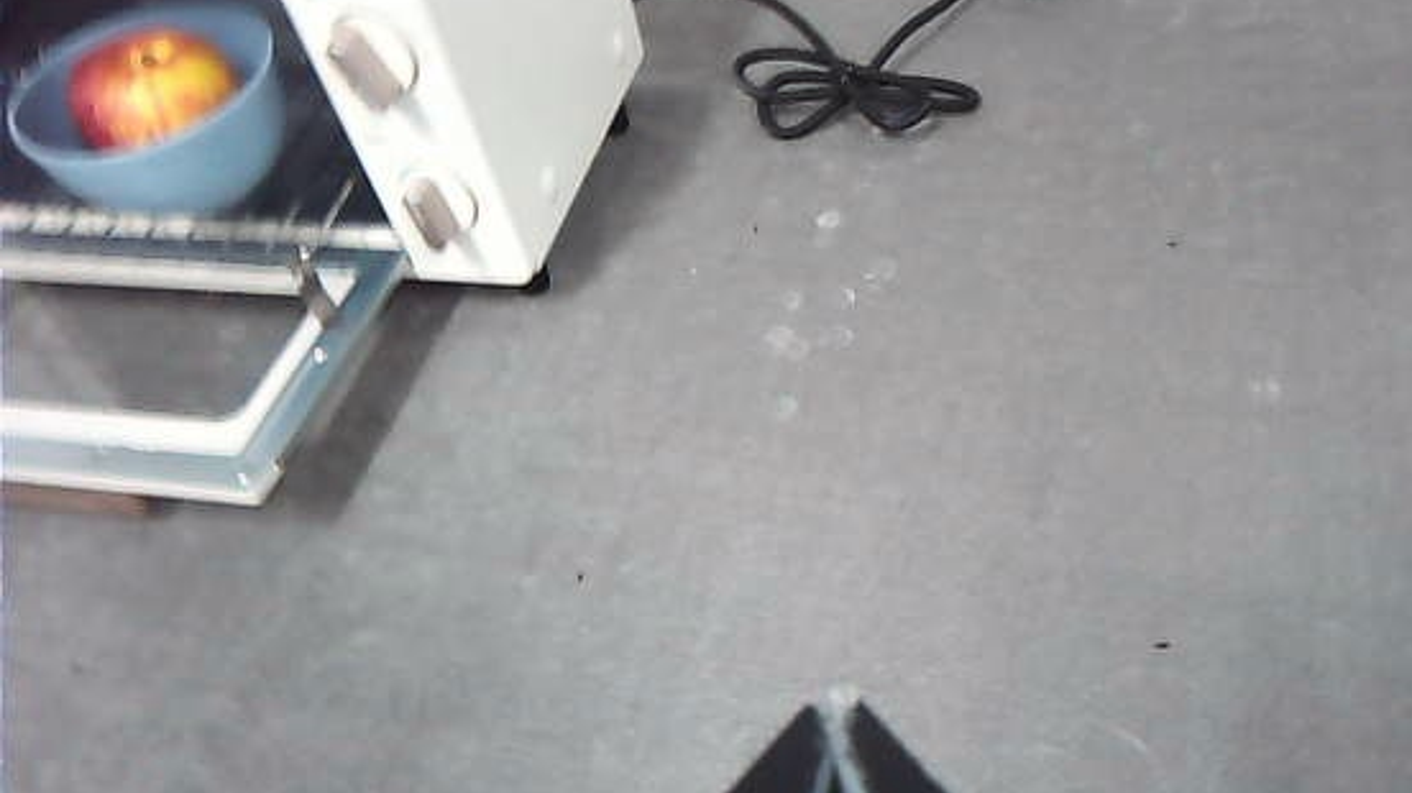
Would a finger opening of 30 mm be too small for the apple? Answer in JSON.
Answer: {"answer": true}
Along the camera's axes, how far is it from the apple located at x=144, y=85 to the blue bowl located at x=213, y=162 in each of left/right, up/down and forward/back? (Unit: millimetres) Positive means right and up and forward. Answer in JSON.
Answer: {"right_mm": 26, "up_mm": -31, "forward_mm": 8}
